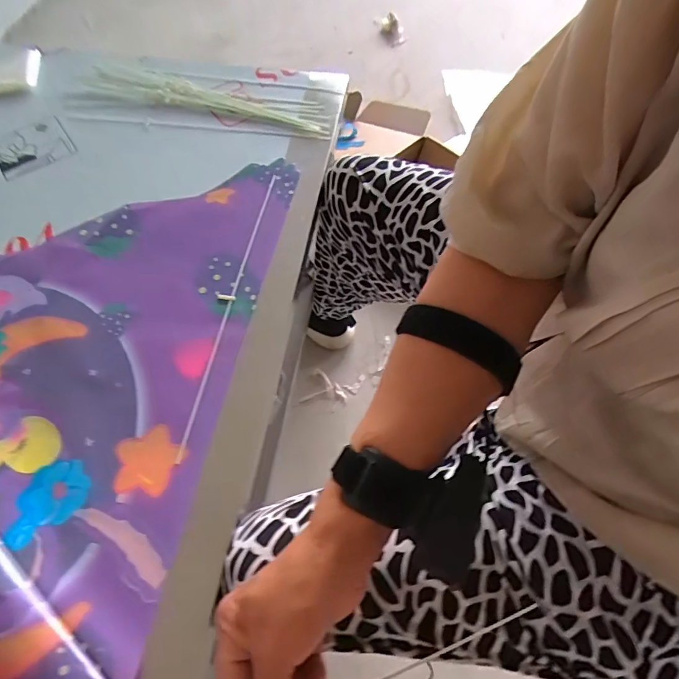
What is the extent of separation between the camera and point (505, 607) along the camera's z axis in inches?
11.36

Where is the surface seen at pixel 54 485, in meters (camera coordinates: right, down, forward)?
(-0.245, 0.125, 0.381)

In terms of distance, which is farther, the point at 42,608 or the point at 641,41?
the point at 42,608

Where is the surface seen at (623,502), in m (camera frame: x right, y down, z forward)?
(0.176, 0.101, 0.276)

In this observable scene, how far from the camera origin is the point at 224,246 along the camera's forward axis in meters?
0.508

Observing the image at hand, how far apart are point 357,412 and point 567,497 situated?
59.0 centimetres

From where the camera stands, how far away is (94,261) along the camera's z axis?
49.2 cm

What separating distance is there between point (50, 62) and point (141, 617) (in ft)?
2.536

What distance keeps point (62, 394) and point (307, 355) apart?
54.2cm

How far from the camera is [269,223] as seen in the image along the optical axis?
52.5 centimetres

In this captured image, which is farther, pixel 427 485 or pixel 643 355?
pixel 427 485

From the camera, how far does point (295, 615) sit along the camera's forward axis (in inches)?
9.46

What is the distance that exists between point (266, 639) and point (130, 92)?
713 millimetres

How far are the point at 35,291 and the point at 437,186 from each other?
1.461 feet

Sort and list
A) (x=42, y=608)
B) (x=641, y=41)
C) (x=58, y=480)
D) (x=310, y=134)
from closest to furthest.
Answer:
(x=641, y=41), (x=42, y=608), (x=58, y=480), (x=310, y=134)

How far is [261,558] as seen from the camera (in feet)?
1.065

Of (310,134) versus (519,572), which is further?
(310,134)

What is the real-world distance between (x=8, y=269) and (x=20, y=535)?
28.9 cm

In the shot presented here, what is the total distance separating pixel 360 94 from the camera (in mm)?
1233

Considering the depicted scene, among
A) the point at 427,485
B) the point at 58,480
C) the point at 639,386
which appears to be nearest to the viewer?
the point at 639,386

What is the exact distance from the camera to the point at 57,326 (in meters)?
0.453

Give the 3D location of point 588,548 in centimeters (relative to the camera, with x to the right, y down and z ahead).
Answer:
(16.1, 13.6, 28.8)

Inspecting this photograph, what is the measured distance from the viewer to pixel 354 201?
51.5 cm
